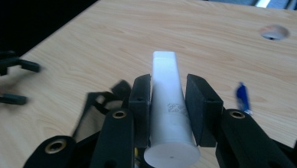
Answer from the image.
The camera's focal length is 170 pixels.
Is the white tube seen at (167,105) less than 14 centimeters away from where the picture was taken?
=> Yes
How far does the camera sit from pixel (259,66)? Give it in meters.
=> 0.279 meters or so.
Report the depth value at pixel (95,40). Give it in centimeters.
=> Maybe 44.3 centimeters.
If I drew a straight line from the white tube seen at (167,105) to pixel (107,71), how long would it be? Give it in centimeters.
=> Estimated: 28.4 centimeters.
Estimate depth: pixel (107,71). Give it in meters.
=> 0.358 meters from the camera.
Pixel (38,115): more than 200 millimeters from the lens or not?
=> Yes
